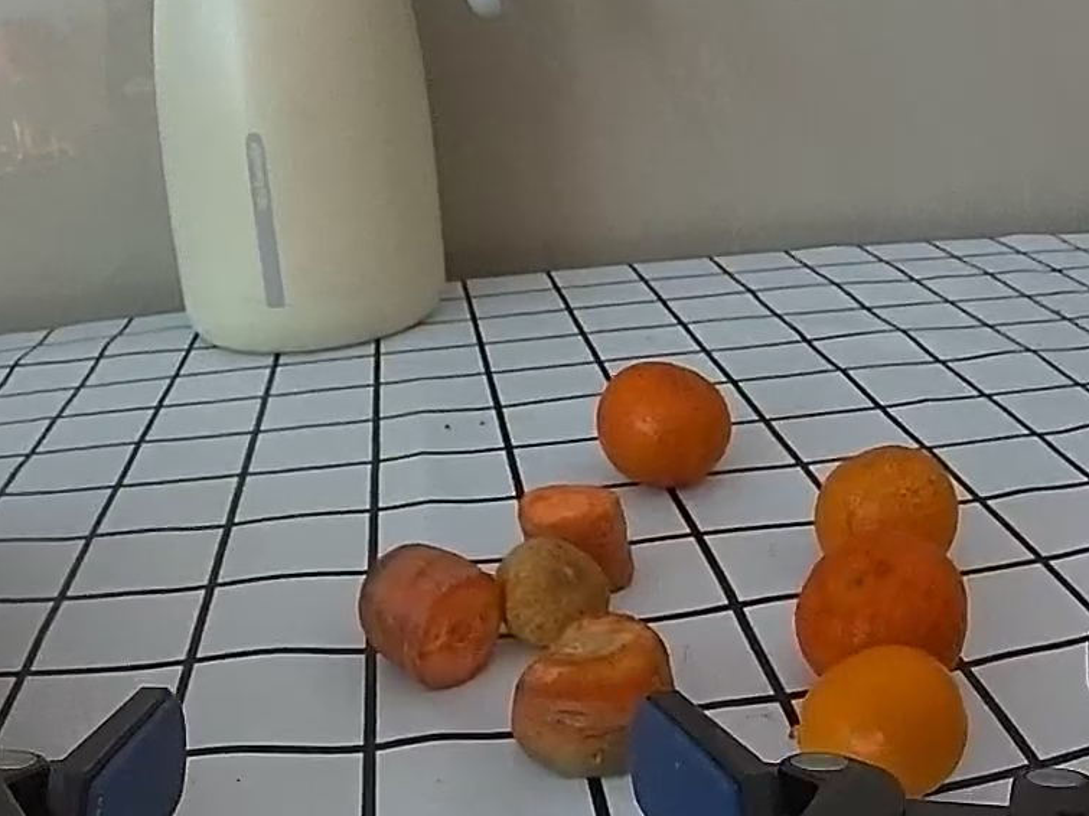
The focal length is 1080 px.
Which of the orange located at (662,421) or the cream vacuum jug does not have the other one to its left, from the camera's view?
the cream vacuum jug
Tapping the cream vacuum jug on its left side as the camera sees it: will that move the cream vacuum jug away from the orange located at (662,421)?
no
